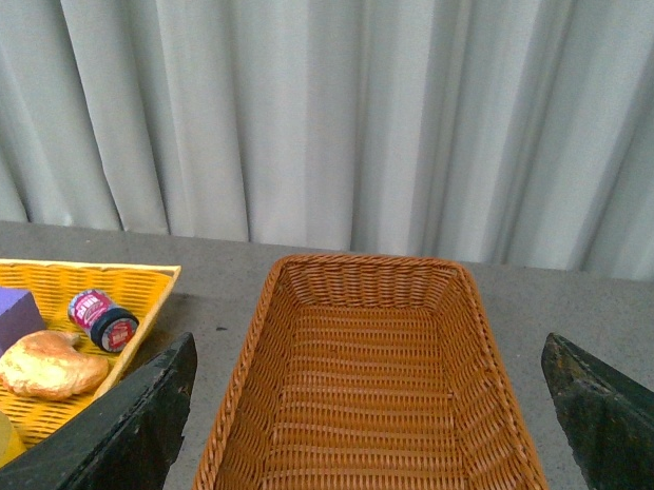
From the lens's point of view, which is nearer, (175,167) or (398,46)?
(398,46)

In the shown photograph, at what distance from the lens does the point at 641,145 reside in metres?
0.575

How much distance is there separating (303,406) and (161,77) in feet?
1.587

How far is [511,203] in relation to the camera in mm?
647

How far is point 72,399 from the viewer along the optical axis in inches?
16.05

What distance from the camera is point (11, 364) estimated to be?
39.2cm

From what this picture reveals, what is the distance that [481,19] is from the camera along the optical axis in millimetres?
528

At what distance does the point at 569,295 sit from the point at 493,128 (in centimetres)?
25.9

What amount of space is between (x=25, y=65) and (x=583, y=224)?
822mm

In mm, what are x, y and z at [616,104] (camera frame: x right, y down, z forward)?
(360, -175, 520)

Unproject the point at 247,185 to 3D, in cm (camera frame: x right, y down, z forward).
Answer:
(-12.7, -9.4, 67.0)

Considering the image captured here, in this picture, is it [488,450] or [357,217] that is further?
[357,217]

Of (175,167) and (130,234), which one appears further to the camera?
(130,234)

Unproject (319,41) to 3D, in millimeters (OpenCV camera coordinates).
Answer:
(-10, -252, 520)

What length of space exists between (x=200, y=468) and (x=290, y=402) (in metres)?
0.126

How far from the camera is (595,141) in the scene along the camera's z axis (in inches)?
21.56

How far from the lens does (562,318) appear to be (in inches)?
21.27

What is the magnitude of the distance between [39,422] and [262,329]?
223mm

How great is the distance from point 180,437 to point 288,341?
0.387 meters

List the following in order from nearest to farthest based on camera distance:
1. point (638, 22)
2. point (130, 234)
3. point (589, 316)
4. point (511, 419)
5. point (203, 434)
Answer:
point (511, 419) < point (203, 434) < point (638, 22) < point (589, 316) < point (130, 234)

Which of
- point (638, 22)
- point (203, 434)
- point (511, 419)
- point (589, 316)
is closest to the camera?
point (511, 419)

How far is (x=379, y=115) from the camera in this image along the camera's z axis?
590mm

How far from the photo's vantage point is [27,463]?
0.060 m
